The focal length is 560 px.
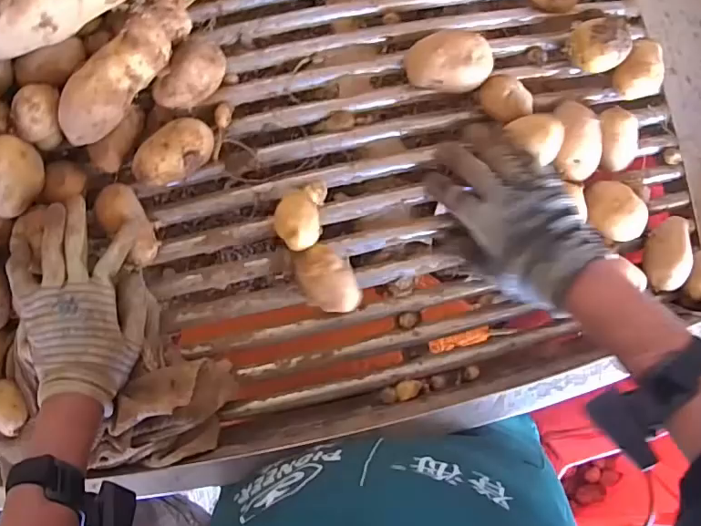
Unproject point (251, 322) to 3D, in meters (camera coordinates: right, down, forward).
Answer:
(-0.088, 0.052, 0.488)

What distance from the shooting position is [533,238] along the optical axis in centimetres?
41.8

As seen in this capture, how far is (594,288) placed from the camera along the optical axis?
1.305 ft

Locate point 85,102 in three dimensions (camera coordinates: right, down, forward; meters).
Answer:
(-0.205, -0.115, 0.378)

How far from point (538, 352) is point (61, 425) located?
413 millimetres

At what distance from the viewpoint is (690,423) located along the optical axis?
1.057 ft

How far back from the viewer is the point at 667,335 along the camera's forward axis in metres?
0.355

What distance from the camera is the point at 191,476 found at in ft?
1.411

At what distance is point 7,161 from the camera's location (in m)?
0.376

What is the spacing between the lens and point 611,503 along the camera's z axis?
33.73 inches

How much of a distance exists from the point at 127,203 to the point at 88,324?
0.352 feet

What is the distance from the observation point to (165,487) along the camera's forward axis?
1.421ft

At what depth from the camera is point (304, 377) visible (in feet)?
1.611

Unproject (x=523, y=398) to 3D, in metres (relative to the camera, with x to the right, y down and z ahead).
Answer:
(0.143, 0.116, 0.447)
